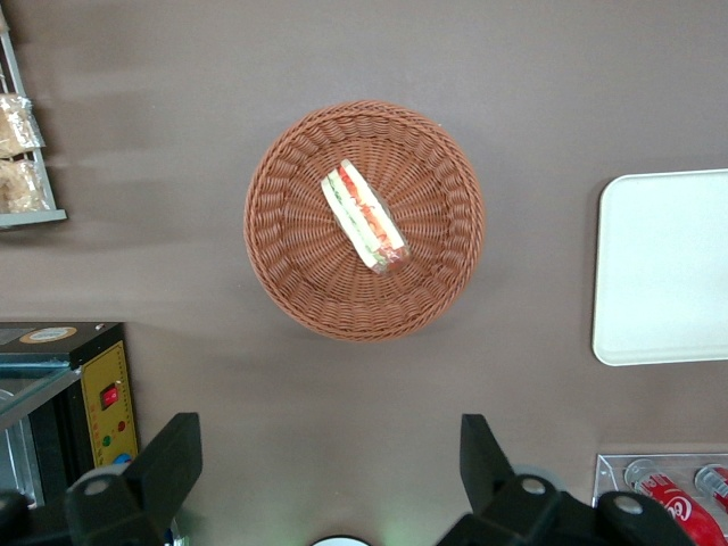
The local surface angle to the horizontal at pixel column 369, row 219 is 37 degrees.
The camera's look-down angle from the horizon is 78 degrees.
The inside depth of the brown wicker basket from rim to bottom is 5 centimetres.
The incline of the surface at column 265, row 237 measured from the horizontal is 58 degrees.
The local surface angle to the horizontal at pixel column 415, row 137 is 64 degrees.
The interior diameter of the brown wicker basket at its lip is 28 centimetres.
